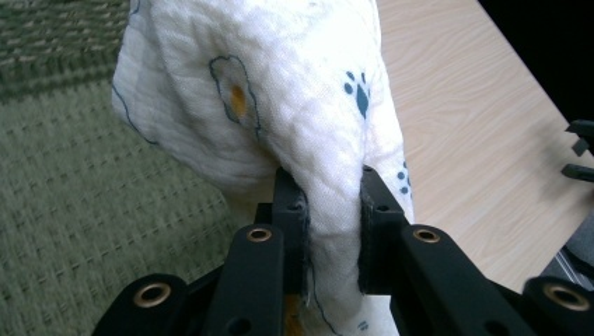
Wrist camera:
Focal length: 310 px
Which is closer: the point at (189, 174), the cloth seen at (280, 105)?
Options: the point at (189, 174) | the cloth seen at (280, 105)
the cloth seen at (280, 105)
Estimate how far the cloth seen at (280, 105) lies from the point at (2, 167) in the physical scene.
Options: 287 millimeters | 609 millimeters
287 millimeters
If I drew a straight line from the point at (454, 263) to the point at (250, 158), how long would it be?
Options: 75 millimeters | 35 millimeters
75 millimeters
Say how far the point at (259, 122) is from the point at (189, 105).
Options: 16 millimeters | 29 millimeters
29 millimeters
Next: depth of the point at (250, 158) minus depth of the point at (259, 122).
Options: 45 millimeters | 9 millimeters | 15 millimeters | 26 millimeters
26 millimeters
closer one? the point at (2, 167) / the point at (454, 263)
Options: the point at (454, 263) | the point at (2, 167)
the point at (454, 263)
